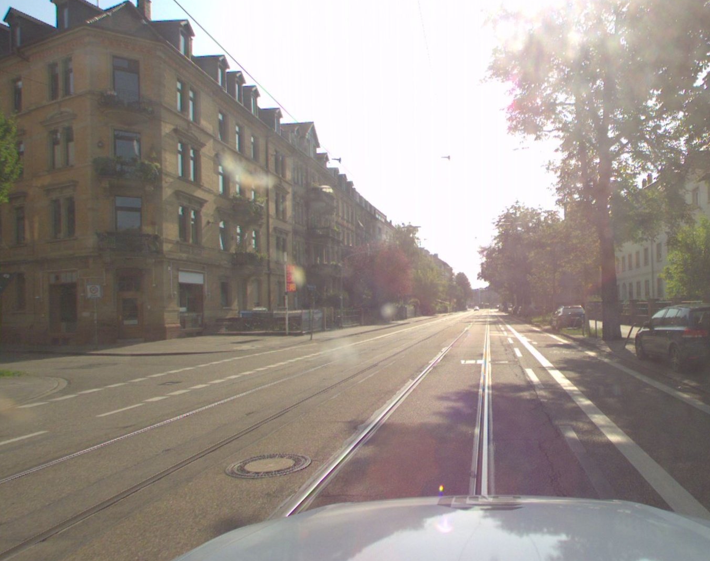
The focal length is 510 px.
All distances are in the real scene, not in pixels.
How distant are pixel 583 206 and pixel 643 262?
31.6 m

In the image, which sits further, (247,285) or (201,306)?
(247,285)

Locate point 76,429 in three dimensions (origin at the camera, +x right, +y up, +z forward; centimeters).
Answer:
(-383, -213, 837)

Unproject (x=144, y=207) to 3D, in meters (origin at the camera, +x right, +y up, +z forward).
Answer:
(-10.35, 3.61, 29.80)

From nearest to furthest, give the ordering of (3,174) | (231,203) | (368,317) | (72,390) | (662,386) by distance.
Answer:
(662,386)
(72,390)
(3,174)
(231,203)
(368,317)

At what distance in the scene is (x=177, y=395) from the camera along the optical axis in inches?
450

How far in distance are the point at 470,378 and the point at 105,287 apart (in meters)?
23.0

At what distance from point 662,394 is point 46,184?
31.6 m

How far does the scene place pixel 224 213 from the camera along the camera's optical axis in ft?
120

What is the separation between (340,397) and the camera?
9.63m

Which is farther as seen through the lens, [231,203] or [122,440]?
[231,203]

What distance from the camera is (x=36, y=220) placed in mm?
31486

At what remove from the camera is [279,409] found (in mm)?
8901

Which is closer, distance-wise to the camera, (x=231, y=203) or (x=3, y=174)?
(x=3, y=174)

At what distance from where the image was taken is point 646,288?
43.2 meters

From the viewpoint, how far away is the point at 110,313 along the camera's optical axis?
29.1 metres

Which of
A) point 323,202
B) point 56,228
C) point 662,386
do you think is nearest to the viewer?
point 662,386

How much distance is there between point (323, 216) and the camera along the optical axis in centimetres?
5516

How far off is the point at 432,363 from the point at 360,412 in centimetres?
716

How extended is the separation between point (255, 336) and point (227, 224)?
889cm

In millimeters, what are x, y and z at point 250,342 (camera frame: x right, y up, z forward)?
(-5291, -3384, 29772)

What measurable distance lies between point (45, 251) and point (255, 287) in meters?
13.5

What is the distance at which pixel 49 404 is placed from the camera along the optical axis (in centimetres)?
1153
